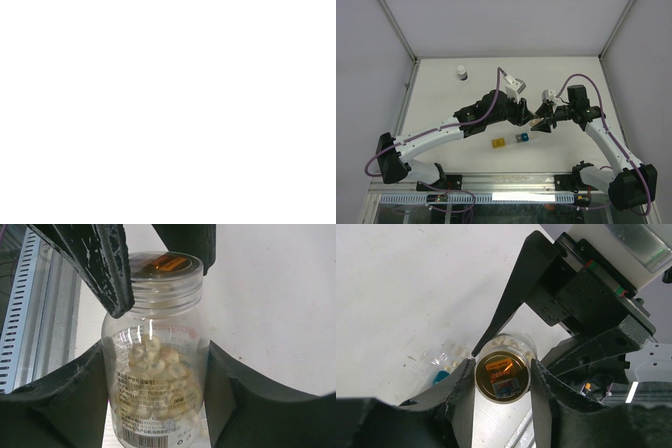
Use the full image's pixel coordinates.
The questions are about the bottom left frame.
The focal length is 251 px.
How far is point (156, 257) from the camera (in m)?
0.108
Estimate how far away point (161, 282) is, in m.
0.090
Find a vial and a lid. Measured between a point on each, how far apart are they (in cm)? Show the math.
Vial: pixel (155, 414), depth: about 11.0 cm
Lid: pixel (169, 264), depth: about 9.9 cm
Difference across the image: about 6.5 cm
Depth difference = 11.0 - 9.9 = 1.1 cm
Total distance = sqrt(difference across the image^2 + depth difference^2) = sqrt(6.5^2 + 1.1^2) = 6.6 cm
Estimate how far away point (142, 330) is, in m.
0.099
